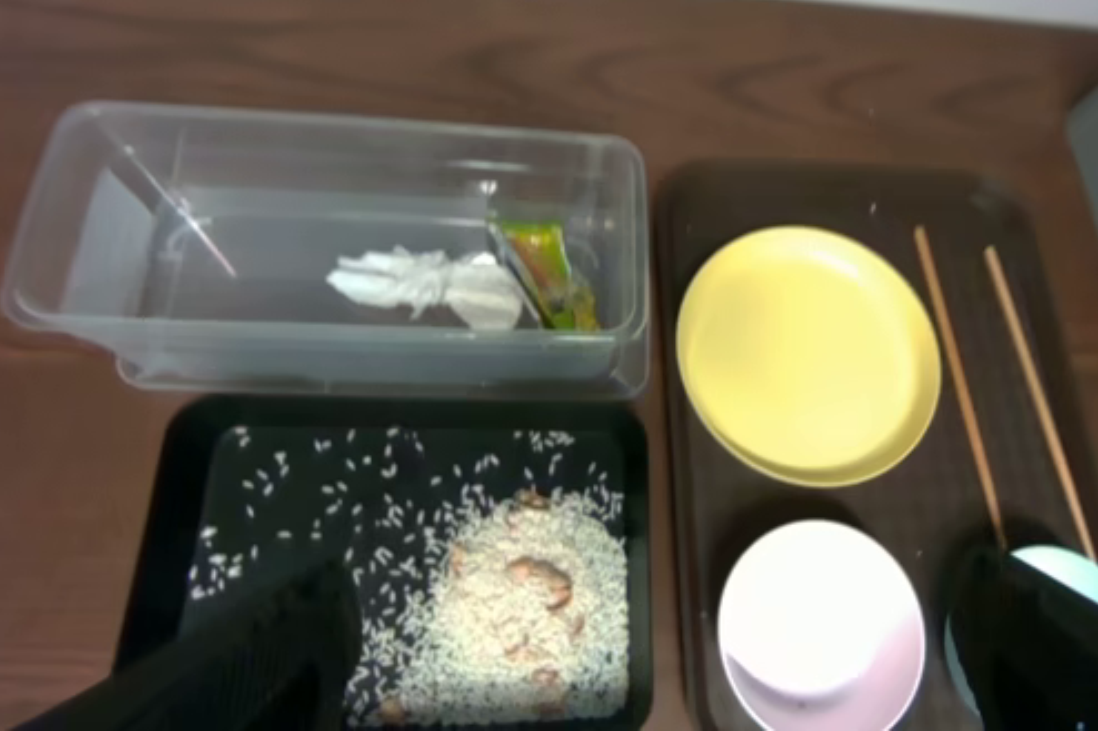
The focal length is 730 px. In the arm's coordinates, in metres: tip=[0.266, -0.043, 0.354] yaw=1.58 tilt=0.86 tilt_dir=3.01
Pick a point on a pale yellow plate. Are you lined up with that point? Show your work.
Pale yellow plate: at (810, 356)
Going straight down, the gripper lands at: (544, 621)
Offset right in the picture ≈ 0.174 m
Offset up in the picture ≈ 0.175 m
Picture right, in the arm's axes = (cos(yaw), sin(yaw)) = (cos(1.58), sin(1.58)) = (-0.009, 1.000)
Picture up, in the arm's axes = (-sin(yaw), cos(yaw)) = (-1.000, -0.009)
Move = offset right × picture right + offset up × picture up = 0.174 × (-0.009, 1.000) + 0.175 × (-1.000, -0.009) = (-0.177, 0.172) m
Target = tip + move = (0.266, -0.043) + (-0.177, 0.172) = (0.089, 0.129) m
Distance to move = √((-0.177)² + 0.172²) = 0.247 m
Lined up (within 0.02 m)? 0.247 ≥ 0.02, so no
